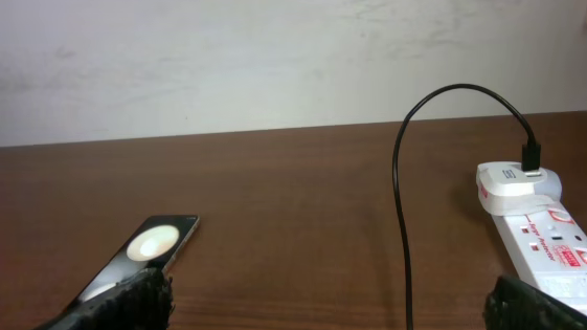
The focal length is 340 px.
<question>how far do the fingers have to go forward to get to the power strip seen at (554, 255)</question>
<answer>15.1 cm</answer>
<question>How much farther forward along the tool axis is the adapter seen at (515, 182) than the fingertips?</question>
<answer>21.1 cm</answer>
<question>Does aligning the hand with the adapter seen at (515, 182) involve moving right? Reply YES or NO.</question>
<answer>YES</answer>
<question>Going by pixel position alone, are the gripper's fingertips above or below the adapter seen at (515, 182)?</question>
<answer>below</answer>
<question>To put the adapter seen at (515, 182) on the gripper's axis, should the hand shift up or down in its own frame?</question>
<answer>down</answer>
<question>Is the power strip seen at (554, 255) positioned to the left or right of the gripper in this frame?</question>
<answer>right</answer>
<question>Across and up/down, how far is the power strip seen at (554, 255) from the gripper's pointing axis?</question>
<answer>right: 18.2 cm, down: 11.2 cm</answer>
